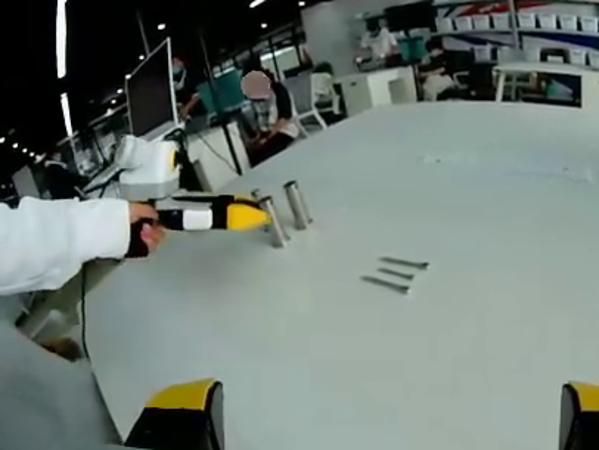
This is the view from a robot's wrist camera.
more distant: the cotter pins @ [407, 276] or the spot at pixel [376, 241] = The spot at pixel [376, 241].
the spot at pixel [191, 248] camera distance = 0.505 meters.
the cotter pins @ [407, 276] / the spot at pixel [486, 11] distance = 5.291 meters.
